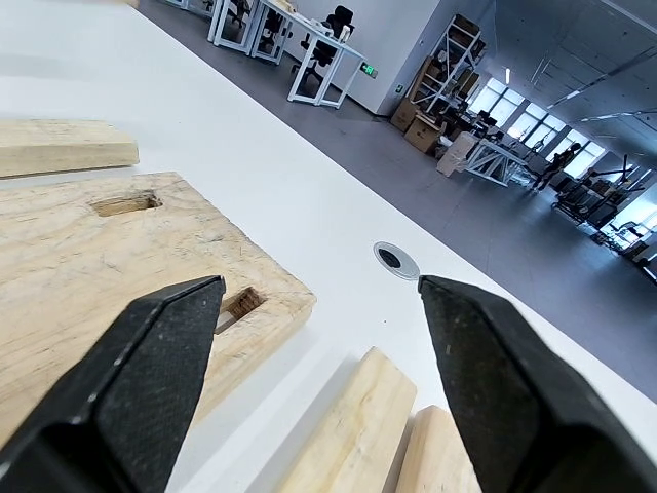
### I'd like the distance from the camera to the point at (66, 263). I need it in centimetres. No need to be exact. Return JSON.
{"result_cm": 13}

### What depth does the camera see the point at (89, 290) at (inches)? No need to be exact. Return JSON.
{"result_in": 5}

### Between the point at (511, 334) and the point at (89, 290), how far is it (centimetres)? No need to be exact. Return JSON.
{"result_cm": 15}

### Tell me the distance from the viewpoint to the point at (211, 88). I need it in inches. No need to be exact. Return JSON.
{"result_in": 18}

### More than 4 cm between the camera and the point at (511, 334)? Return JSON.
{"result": true}

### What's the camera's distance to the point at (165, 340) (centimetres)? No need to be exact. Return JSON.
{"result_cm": 7}

